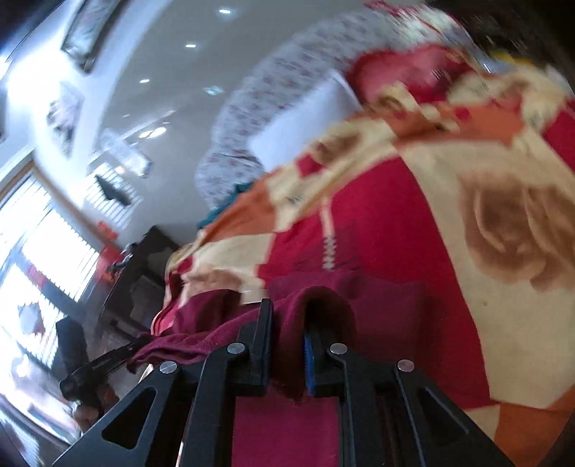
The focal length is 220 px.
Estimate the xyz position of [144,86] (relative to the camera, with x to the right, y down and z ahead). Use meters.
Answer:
(-0.810, -0.946, 0.831)

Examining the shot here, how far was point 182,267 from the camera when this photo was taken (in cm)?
56.4

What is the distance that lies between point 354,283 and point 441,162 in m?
0.173

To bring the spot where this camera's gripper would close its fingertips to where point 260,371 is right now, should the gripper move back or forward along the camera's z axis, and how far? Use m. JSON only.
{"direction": "back", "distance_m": 0.060}

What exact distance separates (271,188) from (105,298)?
2.361 m

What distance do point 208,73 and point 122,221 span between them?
5.393 feet

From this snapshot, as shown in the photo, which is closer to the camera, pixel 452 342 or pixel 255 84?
pixel 452 342

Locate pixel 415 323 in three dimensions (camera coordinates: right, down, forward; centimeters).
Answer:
(9.0, 5.2, 12.5)

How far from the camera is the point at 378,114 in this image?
1.498 feet

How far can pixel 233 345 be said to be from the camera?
78 millimetres

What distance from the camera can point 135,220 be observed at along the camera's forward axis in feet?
5.564

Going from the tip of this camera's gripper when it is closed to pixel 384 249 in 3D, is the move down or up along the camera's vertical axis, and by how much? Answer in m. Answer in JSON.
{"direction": "up", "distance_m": 0.035}

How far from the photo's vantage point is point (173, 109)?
956 mm

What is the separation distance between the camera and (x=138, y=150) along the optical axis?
116.9cm

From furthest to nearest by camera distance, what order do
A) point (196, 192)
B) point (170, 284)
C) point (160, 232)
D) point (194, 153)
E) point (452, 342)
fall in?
point (160, 232) → point (196, 192) → point (194, 153) → point (170, 284) → point (452, 342)

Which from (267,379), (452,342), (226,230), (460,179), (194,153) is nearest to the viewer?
(267,379)

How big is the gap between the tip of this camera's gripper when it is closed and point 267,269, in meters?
0.199

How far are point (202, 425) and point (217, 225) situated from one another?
0.502 metres

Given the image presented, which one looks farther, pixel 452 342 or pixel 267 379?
pixel 452 342

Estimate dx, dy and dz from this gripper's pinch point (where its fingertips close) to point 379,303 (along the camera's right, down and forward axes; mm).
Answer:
(71, 5, 23)

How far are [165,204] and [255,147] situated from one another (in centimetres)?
112.2

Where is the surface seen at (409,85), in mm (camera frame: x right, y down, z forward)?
(321, -415, 380)

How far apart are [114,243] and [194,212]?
4.314ft

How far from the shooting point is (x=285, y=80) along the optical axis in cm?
58.5

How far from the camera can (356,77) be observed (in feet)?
1.625

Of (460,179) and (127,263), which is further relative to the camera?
(127,263)

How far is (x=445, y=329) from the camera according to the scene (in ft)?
0.380
